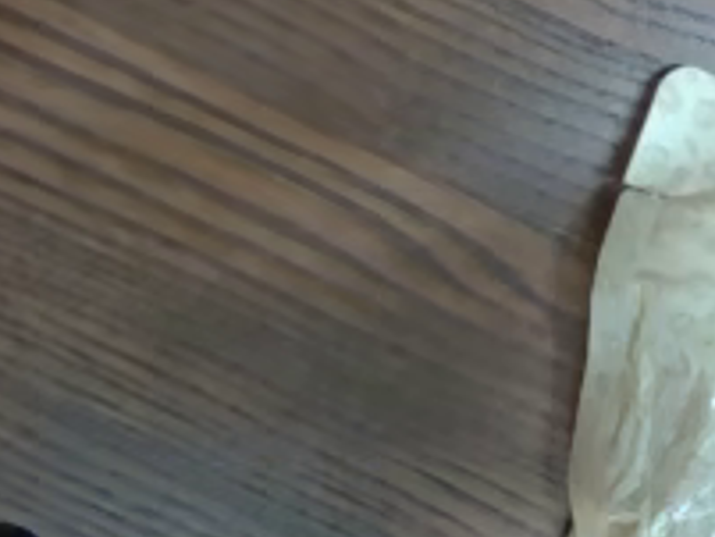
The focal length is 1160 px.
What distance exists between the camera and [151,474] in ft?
0.82

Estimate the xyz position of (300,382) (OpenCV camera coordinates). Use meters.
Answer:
(-0.010, 0.023, 0.245)

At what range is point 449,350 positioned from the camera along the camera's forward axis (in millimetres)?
240

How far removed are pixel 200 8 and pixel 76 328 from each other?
68 millimetres

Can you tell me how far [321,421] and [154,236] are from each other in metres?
0.05

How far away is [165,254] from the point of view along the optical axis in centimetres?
24.4

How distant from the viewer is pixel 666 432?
0.20m

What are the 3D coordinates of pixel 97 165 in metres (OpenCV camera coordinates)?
(-0.050, -0.021, 0.243)

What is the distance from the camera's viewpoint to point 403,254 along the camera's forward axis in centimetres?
23.8

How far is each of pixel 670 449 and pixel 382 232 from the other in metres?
0.07

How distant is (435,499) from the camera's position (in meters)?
0.24

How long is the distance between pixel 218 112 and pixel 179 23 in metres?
0.02

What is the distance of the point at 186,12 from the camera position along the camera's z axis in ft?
0.78

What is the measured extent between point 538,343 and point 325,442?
0.05 m

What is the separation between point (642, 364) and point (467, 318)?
0.141 ft

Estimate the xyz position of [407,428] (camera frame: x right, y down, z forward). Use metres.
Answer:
(0.011, 0.033, 0.243)

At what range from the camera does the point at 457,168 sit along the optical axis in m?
0.23

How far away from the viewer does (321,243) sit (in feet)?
0.79
